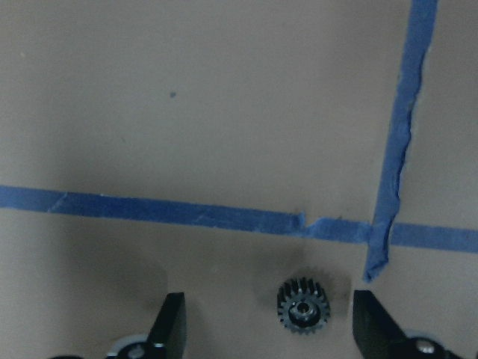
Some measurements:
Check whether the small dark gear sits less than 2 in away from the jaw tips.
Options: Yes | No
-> Yes
